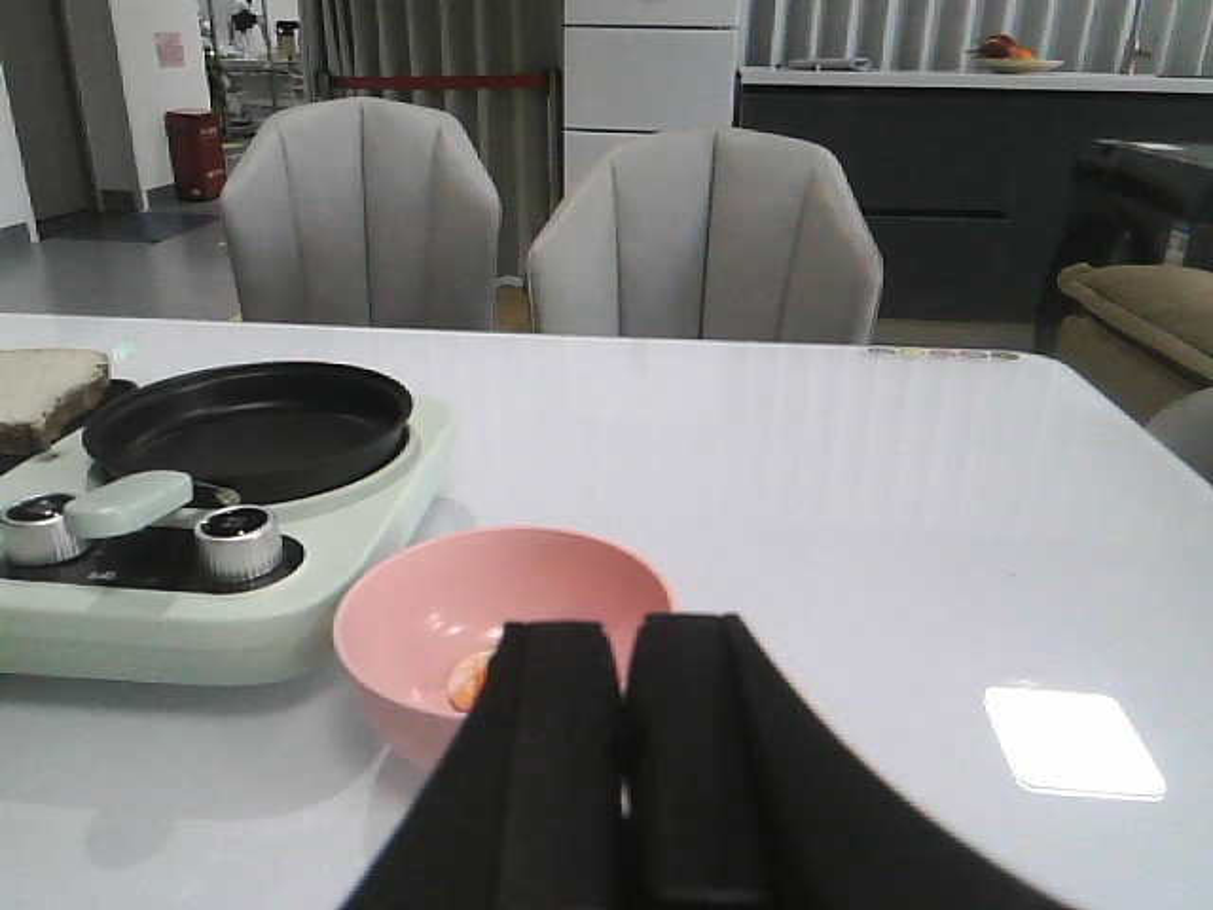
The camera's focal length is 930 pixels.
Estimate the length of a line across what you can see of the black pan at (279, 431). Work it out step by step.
True size: about 16.1 cm
Edge pixels: (84, 433), (406, 433)
Size in the image = 406 - 84 = 322 px
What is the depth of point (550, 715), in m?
0.091
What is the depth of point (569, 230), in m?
1.290
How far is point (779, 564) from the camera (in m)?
0.520
